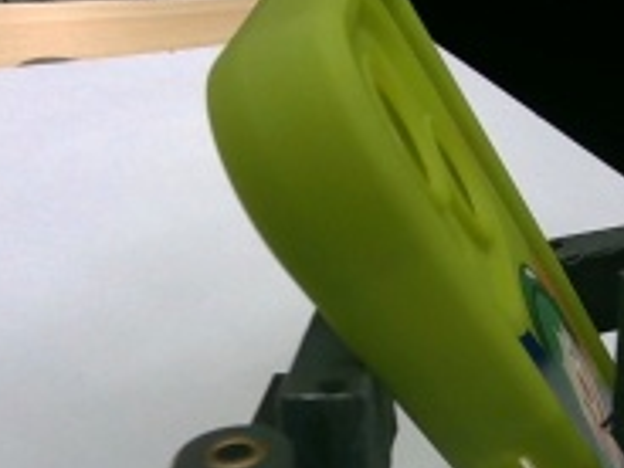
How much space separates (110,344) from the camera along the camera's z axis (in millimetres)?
258

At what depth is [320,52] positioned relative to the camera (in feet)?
0.23

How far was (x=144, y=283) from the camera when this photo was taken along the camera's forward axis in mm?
284

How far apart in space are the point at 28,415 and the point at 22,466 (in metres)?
0.02

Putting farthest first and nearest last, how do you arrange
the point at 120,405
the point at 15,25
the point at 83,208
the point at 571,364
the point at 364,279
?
1. the point at 15,25
2. the point at 83,208
3. the point at 120,405
4. the point at 571,364
5. the point at 364,279

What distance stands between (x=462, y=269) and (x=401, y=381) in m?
0.01

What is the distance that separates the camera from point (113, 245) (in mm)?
296

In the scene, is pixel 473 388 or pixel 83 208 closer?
pixel 473 388

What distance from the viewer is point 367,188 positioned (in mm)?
70

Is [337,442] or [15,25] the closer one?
[337,442]

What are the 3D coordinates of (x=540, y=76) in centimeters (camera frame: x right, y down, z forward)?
(35.5, -24.6, 111.4)

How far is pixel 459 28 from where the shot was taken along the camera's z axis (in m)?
1.20

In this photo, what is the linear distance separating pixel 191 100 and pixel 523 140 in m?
0.20

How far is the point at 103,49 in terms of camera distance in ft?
1.47

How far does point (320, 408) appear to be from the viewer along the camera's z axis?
7.3 cm

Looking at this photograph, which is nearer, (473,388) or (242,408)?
(473,388)

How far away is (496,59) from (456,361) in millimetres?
1166

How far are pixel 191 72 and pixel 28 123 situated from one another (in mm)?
98

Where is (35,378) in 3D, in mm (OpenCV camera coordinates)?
(-83, 45, 242)

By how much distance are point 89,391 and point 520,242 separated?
0.16 metres

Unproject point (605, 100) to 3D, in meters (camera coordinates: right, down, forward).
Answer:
(0.430, -0.199, 1.039)

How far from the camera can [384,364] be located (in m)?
0.08

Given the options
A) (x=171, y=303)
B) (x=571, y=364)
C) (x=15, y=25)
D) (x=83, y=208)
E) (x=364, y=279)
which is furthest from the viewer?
(x=15, y=25)
